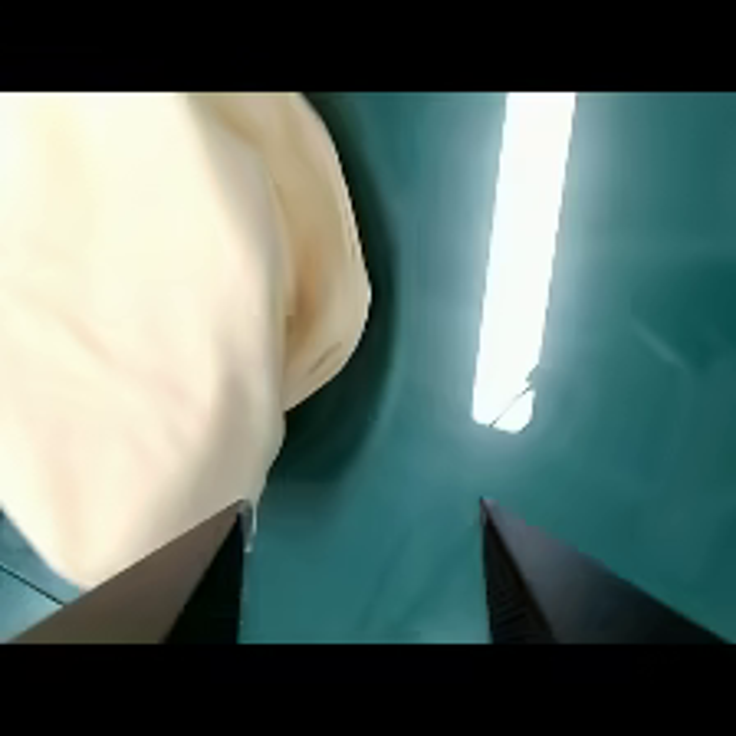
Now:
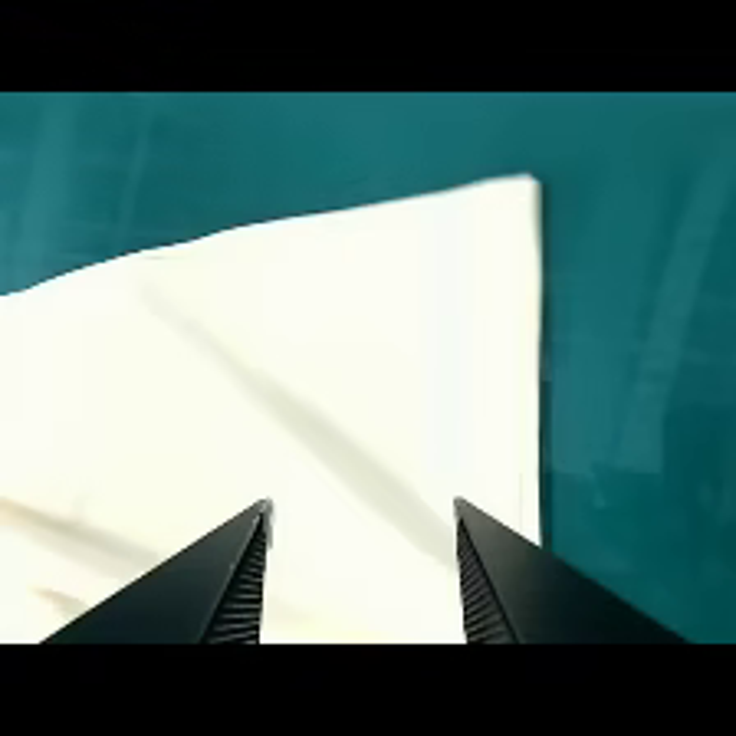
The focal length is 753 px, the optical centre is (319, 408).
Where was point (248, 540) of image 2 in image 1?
on the gripper
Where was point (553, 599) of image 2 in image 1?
on the gripper
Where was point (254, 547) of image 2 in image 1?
on the gripper
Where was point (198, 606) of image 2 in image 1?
on the gripper
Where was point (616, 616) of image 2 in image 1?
on the gripper
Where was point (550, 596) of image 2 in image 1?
on the gripper
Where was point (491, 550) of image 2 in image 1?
on the gripper
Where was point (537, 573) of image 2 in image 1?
on the gripper
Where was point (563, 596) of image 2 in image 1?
on the gripper
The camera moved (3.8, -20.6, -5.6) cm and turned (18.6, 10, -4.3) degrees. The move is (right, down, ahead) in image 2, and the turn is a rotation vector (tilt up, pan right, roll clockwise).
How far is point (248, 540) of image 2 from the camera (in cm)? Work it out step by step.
Match in image 1: it moves with the camera, so can't triangulate
Depth by eye: about 14.4 cm
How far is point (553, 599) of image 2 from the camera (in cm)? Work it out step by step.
Match in image 1: it moves with the camera, so can't triangulate
Depth by eye: about 11.5 cm
